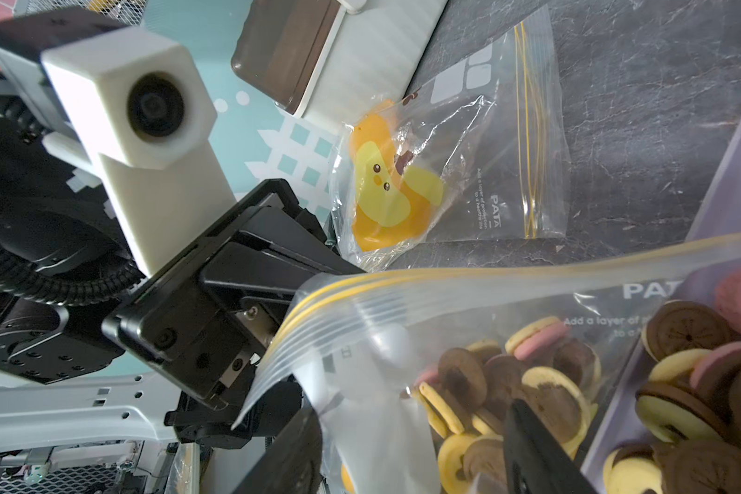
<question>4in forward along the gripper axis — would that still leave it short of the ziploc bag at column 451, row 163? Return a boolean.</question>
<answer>true</answer>
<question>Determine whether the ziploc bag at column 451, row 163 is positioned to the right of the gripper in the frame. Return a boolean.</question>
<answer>true</answer>
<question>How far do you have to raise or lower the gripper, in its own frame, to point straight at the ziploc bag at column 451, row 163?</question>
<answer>up 1.2in</answer>
